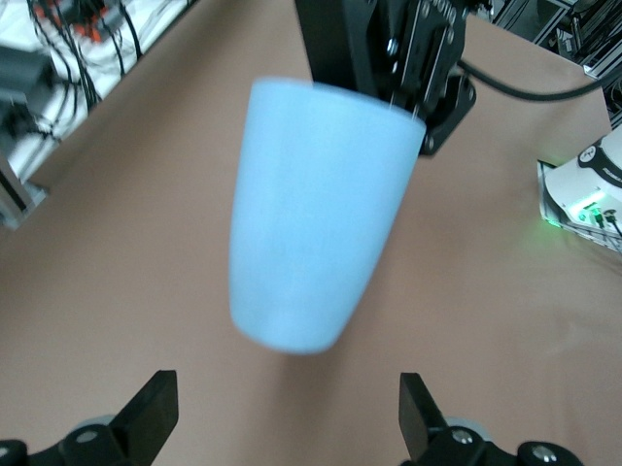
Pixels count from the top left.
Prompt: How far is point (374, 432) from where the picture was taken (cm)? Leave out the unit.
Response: 53

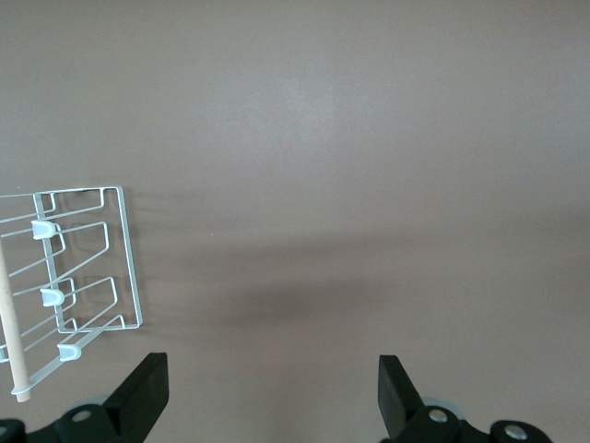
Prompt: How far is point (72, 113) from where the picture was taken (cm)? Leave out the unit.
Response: 53

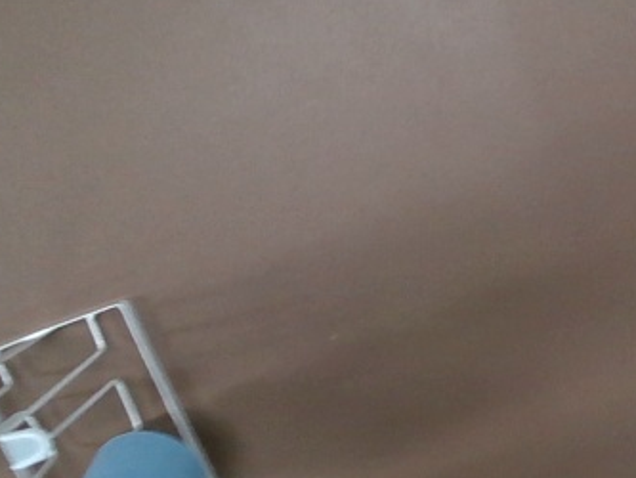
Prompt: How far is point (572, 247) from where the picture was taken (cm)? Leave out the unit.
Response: 53

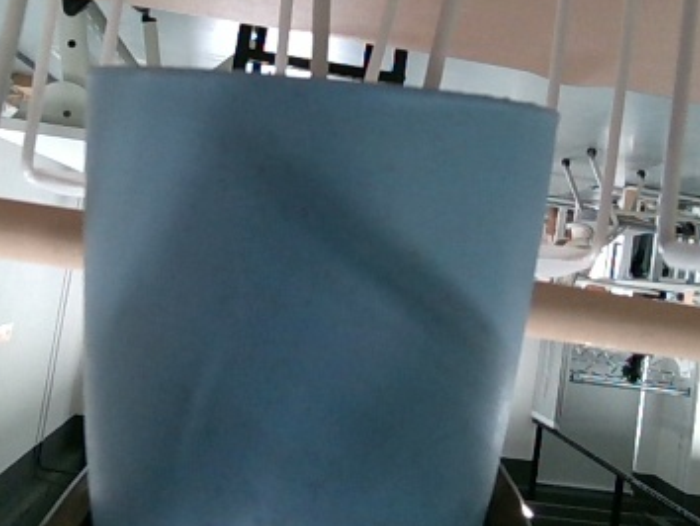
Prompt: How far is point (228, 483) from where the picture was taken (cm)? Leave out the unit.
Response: 11

